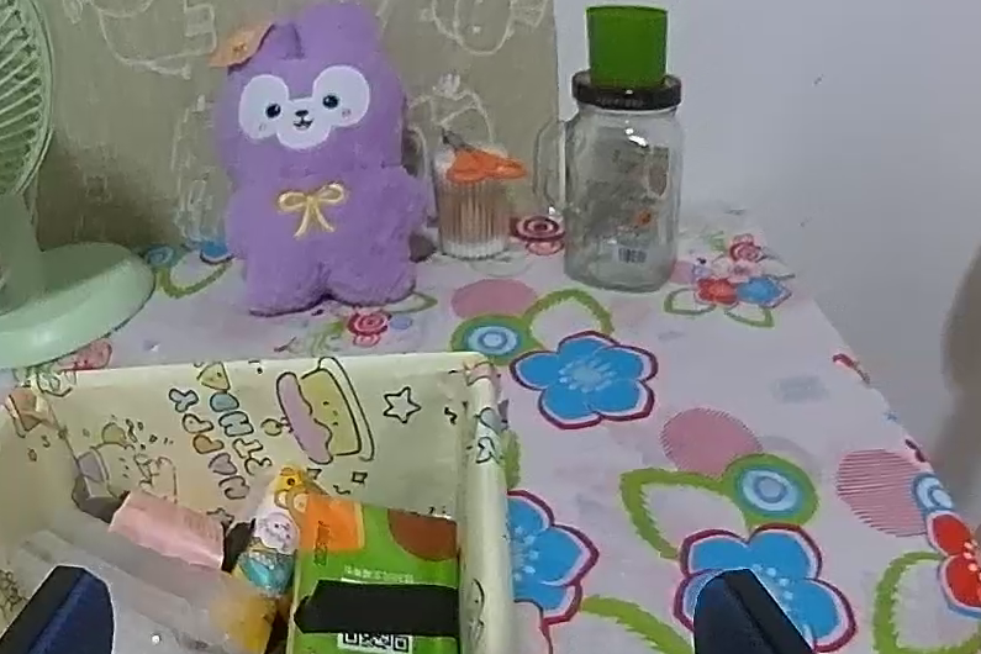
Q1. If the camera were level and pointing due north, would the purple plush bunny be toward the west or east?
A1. west

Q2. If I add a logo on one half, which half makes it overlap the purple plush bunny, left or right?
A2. left

